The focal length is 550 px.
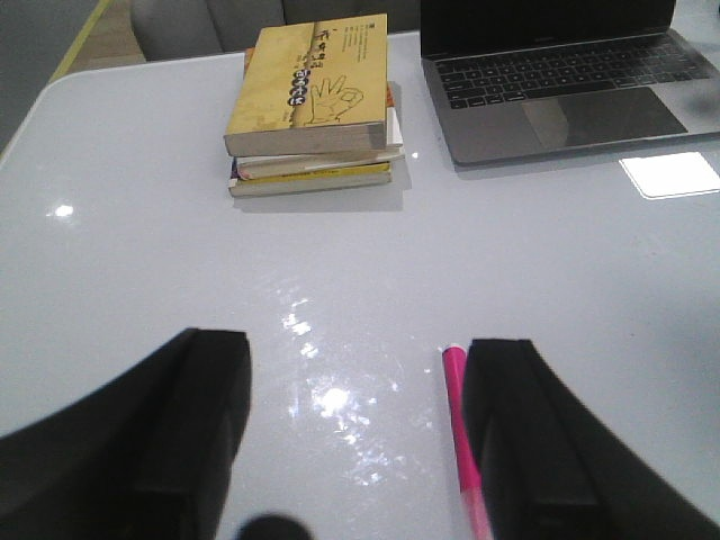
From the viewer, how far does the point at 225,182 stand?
0.543 meters

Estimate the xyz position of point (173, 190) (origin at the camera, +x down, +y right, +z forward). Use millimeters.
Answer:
(-53, -183, 541)

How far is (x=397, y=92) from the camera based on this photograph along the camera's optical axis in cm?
63.5

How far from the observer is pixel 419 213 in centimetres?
49.1

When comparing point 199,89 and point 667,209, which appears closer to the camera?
point 667,209

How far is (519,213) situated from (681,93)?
242mm

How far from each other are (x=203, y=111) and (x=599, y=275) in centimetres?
45.7

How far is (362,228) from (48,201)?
0.314 metres

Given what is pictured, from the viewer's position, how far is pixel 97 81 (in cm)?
70.8

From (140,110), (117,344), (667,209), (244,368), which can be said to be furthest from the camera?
(140,110)

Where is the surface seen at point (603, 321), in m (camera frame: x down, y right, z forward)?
(0.054, 0.172, 0.395)

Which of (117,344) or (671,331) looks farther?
(117,344)

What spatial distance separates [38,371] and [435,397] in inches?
11.31

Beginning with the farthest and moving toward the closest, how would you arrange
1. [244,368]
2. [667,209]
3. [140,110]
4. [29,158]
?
[140,110] > [29,158] > [667,209] > [244,368]

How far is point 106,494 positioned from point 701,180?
0.539 meters

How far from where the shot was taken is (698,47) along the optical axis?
64.6 centimetres

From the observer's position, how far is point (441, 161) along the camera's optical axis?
1.766ft

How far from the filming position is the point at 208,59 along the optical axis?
0.726 m

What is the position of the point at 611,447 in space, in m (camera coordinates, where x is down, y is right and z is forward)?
(0.029, 0.036, 0.081)

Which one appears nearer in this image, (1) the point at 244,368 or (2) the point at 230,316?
(1) the point at 244,368

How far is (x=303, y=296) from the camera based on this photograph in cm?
43.4

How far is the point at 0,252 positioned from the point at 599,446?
21.67 inches

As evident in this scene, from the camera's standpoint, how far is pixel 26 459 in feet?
0.221
